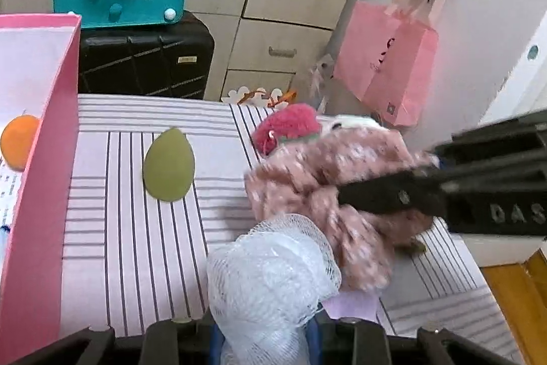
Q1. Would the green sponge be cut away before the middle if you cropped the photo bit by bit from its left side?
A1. yes

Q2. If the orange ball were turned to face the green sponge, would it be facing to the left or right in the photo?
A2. right

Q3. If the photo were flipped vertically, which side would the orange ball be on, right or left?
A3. left

